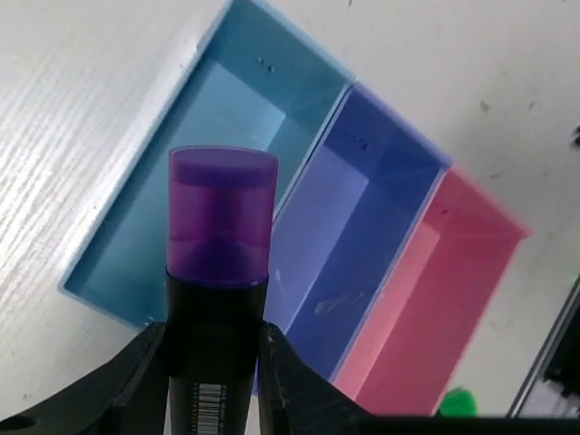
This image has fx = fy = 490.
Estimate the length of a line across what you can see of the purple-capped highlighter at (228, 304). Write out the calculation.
True size: about 2.4 cm
Opposite edges: (169, 303), (263, 305)
Size in the image = sqrt((263 - 169)^2 + (305 - 303)^2) = 94 px
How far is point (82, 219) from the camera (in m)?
0.281
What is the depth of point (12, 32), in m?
0.261
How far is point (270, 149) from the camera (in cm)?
29.9
